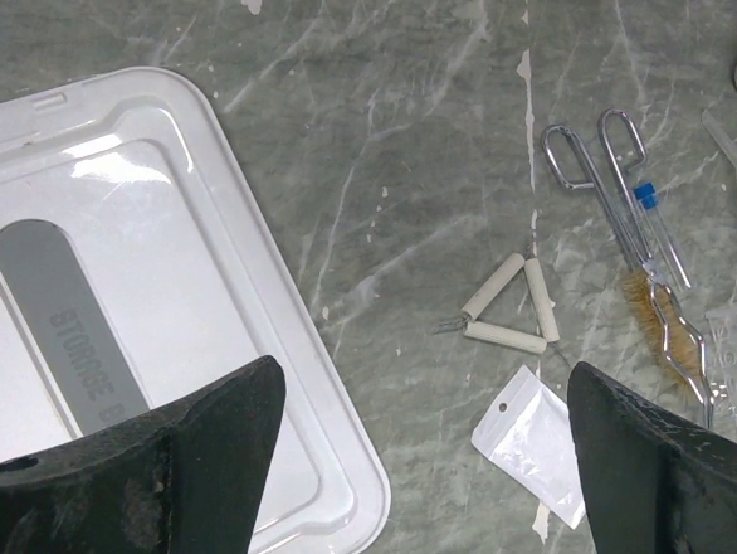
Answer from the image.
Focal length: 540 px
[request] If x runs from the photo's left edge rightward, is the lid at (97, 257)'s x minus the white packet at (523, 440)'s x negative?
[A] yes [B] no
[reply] [A] yes
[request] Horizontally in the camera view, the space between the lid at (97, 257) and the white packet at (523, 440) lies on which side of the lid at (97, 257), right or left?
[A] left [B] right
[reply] [B] right
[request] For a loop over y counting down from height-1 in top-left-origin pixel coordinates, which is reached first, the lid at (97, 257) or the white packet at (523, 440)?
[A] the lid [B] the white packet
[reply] [B] the white packet
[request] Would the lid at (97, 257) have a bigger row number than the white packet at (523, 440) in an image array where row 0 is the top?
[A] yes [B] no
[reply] [B] no
